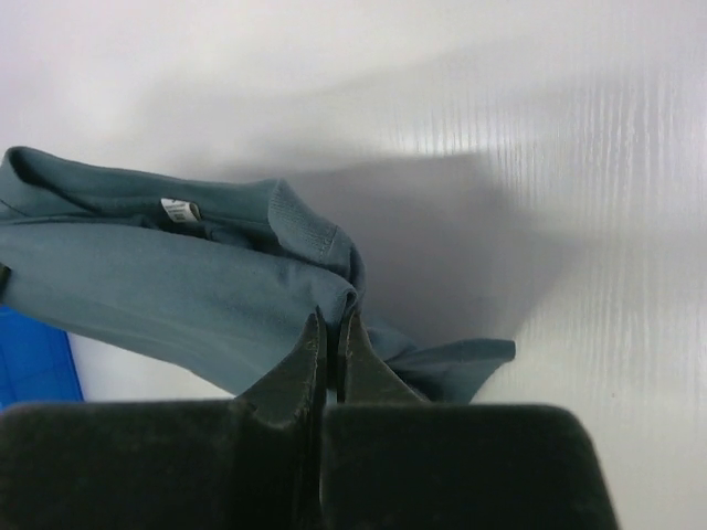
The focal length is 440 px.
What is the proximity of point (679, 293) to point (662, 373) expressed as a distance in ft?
0.133

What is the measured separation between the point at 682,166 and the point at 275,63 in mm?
233

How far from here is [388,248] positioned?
0.267 metres

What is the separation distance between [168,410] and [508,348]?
201mm

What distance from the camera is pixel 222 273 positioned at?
0.571 feet

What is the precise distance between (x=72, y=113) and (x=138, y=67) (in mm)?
123

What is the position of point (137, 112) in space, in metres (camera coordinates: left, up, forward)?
(0.188, 0.133, 0.369)

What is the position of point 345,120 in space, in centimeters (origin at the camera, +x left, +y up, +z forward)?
(0.7, 8.9, 26.3)

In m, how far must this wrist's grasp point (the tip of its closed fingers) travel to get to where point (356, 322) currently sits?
0.017

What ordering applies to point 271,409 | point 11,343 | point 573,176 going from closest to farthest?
point 271,409, point 573,176, point 11,343

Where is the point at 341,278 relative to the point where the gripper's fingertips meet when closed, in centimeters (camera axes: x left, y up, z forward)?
(-0.1, 1.6, 0.2)

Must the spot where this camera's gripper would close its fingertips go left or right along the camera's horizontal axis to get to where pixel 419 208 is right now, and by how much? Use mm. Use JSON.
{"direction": "right", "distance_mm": 42}

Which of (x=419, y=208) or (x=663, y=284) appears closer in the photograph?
(x=663, y=284)

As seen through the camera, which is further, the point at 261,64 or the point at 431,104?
the point at 261,64

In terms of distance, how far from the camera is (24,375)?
1.684ft

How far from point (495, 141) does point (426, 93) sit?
0.046 meters

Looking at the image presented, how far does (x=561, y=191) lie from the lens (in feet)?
0.684

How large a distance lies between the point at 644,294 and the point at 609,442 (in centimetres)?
8.2

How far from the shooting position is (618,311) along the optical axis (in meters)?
0.208

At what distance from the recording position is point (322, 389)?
0.085m

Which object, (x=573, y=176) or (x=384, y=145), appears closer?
(x=573, y=176)

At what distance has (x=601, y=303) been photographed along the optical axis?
0.691ft

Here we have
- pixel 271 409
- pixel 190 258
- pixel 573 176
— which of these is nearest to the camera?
pixel 271 409

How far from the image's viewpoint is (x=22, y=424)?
0.109ft

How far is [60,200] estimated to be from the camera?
225 millimetres

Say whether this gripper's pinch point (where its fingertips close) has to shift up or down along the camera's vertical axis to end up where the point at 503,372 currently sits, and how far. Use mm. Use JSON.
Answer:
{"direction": "down", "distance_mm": 40}

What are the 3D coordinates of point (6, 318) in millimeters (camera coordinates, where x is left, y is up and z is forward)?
(408, -60, 498)
